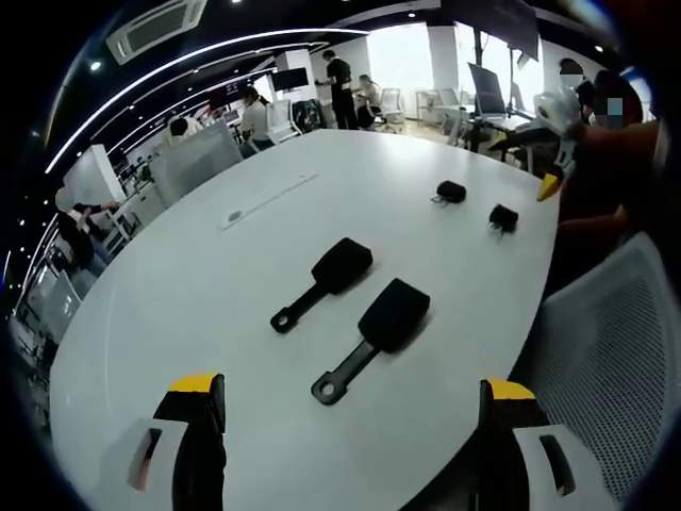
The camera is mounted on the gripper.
Operator: Looking at this photo, is the spot at pixel (386, 289) farther from the camera than the spot at pixel (414, 183)? (Y/N)
Robot: N
Operator: Tell me if the spot at pixel (283, 106) is beyond 4000 mm from the camera. (Y/N)
Robot: N
Operator: So how far away from us is the spot at pixel (327, 413) in this picture? Tell me briefly.
Robot: The depth of the spot at pixel (327, 413) is 191 mm.
Operator: Depth reading at the spot at pixel (326, 160)? Answer in a sentence.
Robot: Looking through the camera, the spot at pixel (326, 160) is about 627 mm away.
Operator: what is distance of the spot at pixel (527, 231) to the camera
Tell me briefly.
Robot: The spot at pixel (527, 231) sits 309 mm from the camera.
Operator: Quick check: how far is the spot at pixel (326, 160) from the spot at pixel (386, 289)? Answer in a sentence.
Robot: The spot at pixel (386, 289) lies at a distance from the spot at pixel (326, 160) of about 534 mm.
Operator: Let me know the depth of the spot at pixel (343, 159). Tell me briefly.
Robot: The depth of the spot at pixel (343, 159) is 609 mm.
